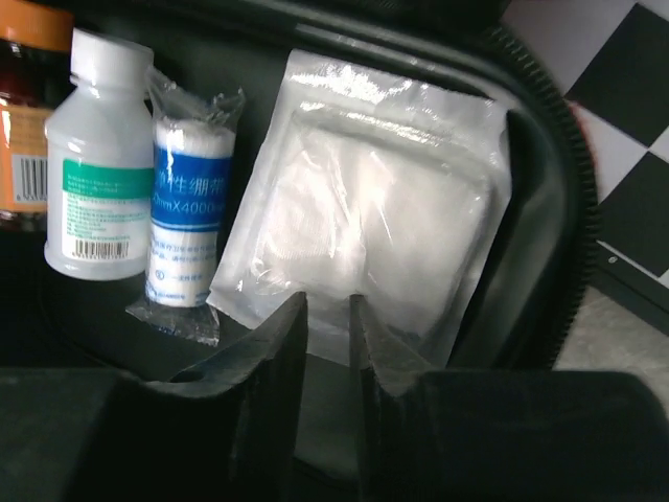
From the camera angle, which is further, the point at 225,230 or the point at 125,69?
the point at 225,230

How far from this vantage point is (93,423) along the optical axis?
0.03 metres

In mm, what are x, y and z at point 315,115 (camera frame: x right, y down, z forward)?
(-10, -49, 151)

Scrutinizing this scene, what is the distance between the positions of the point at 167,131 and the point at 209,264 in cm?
5.8

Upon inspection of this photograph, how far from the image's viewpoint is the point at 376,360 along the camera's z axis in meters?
0.08

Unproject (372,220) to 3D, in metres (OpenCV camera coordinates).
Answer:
(0.011, -0.010, 0.147)

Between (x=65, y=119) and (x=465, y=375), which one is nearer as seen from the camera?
(x=465, y=375)

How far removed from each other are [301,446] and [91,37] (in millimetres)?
212

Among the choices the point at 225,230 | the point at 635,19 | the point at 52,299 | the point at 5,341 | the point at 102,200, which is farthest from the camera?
the point at 52,299

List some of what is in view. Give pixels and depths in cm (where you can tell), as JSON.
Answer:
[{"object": "black-lined kit", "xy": [544, 188], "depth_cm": 14.4}, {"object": "clear gauze packet", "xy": [387, 199]}, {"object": "wrapped bandage roll", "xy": [186, 220], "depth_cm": 16.5}, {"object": "amber bottle", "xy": [26, 63], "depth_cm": 16.3}, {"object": "white bottle", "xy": [99, 157], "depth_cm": 15.6}, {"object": "chessboard", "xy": [627, 126], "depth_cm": 14.5}]

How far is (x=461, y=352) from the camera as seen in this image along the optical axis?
17.9 centimetres

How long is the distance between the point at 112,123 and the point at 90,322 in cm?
14.8

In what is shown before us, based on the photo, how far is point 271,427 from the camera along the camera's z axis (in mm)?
74

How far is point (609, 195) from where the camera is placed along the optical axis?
15.2 centimetres

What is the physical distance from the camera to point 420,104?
13.9 cm

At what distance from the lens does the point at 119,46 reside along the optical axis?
0.15 metres

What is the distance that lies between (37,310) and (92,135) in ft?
0.51

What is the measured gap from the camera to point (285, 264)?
6.24 inches
